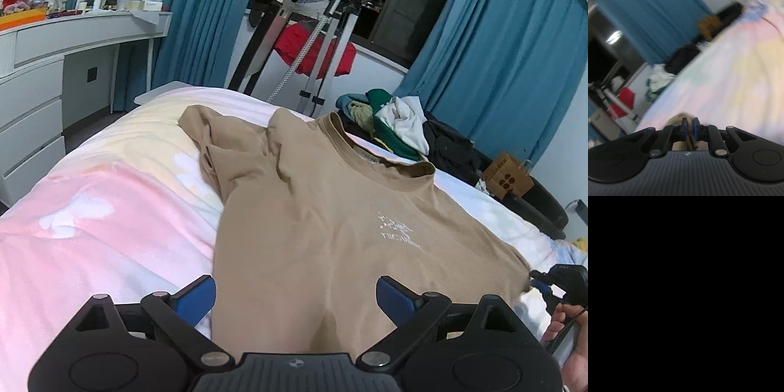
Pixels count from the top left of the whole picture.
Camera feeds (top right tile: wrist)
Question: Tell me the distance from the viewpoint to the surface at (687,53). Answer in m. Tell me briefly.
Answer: 1.051 m or so.

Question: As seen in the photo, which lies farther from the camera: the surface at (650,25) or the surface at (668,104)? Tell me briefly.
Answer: I'd go with the surface at (650,25).

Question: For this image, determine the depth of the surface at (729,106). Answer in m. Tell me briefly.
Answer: Close to 0.182 m.

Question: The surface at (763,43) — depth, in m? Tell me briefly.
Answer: About 0.221 m from the camera.

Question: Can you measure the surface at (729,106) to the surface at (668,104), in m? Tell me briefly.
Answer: Just about 0.220 m.

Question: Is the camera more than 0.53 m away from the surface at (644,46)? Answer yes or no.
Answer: Yes.

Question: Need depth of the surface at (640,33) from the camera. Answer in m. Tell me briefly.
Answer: 1.256 m.

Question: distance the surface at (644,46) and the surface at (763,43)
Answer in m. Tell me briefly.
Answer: I'd say 1.433 m.

